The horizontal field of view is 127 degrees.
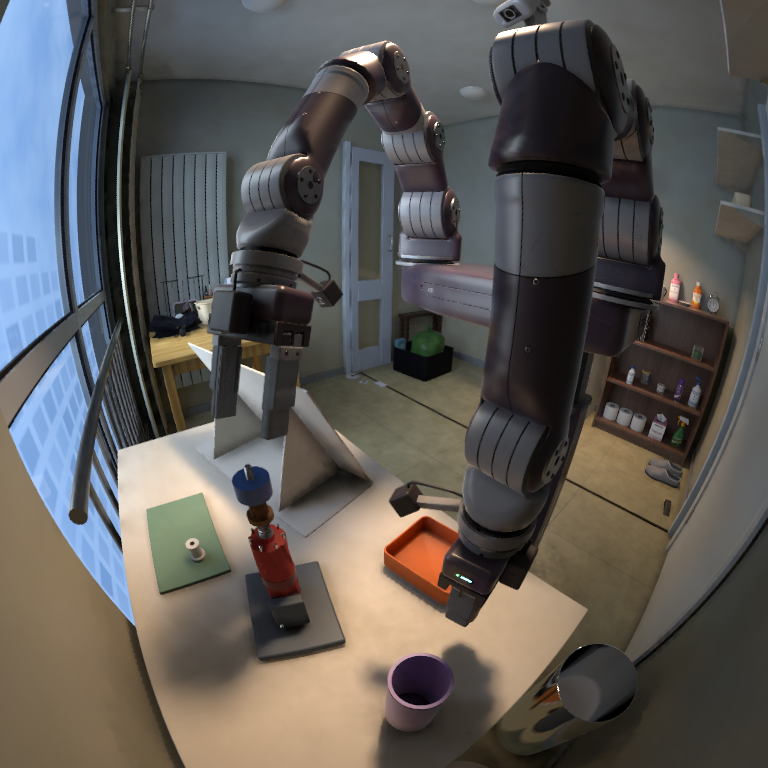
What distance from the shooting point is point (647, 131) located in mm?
203

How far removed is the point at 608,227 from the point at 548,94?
11.25 inches

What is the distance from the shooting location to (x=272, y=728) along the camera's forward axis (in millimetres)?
242

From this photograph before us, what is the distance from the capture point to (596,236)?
6.13 inches

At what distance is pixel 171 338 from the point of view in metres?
1.68

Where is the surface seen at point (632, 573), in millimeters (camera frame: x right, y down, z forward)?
(1115, 850, 1104)

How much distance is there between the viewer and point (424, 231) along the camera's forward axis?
0.61 meters

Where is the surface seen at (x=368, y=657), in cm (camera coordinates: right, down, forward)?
(-2.0, 35.4, 34.9)

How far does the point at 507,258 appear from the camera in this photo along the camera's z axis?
0.18 metres

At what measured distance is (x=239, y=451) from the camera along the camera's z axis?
2.525ft

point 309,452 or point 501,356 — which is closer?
point 501,356

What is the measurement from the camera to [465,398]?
2767mm

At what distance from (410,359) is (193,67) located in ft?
9.72

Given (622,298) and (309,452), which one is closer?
(622,298)

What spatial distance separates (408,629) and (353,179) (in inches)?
116.57

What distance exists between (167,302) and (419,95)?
2.56 meters

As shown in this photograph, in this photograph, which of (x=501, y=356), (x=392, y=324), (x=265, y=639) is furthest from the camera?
(x=392, y=324)

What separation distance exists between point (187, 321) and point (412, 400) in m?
1.74

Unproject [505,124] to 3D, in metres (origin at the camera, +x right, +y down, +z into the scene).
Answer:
(0.069, -0.148, 0.150)

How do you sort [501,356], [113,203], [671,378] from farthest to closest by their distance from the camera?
1. [671,378]
2. [113,203]
3. [501,356]

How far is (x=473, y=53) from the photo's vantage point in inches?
55.51

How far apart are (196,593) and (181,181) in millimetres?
2338

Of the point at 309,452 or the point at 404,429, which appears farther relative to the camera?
the point at 404,429
